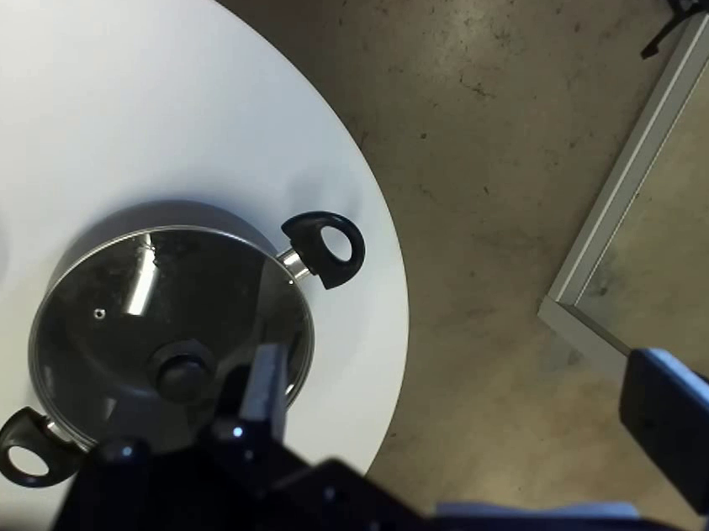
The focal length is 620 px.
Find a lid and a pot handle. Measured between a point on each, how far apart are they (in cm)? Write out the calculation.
Lid: pixel (161, 311), depth ≈ 52.3 cm
Pot handle: pixel (304, 227), depth ≈ 53.4 cm
Difference across the image ≈ 14.0 cm
Depth difference = 53.4 - 52.3 = 1.1 cm
Distance = √(difference across the image² + depth difference²) = √(14.0² + 1.1²) = 14.0 cm
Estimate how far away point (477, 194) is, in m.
1.599
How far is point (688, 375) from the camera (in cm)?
14.0
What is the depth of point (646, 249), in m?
1.763
